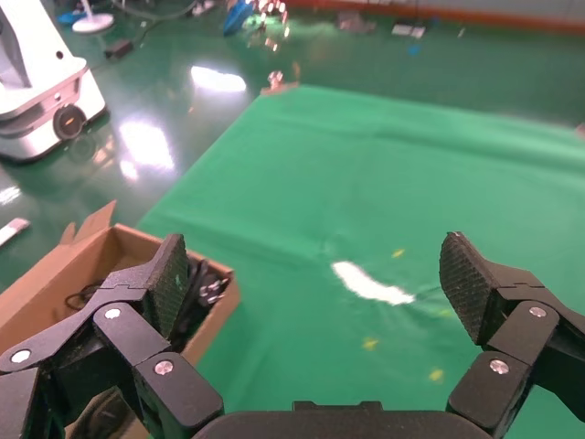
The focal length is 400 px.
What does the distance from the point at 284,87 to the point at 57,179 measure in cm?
162.3

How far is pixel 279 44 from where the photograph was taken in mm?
2858

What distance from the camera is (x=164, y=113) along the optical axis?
2345 mm

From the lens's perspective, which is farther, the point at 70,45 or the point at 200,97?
the point at 70,45

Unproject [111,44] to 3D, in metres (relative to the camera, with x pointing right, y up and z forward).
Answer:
(-1.415, 1.365, 3.084)

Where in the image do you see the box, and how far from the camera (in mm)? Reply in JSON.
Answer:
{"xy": [20, 312], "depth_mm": 415}

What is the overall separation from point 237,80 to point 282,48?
19.85 inches

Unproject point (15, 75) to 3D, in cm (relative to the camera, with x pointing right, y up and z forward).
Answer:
(-133.6, 69.4, 189.6)

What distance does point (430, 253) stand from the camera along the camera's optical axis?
48.2 centimetres

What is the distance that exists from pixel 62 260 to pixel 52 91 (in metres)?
1.906

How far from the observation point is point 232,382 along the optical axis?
38.7cm

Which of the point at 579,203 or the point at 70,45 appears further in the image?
the point at 70,45

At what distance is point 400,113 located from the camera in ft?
2.281

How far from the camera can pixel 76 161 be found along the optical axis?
204.5 centimetres

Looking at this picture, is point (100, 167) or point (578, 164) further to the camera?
point (100, 167)

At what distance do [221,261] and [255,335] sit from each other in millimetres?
112

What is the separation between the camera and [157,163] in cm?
201.1

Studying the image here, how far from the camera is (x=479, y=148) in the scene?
0.615 m
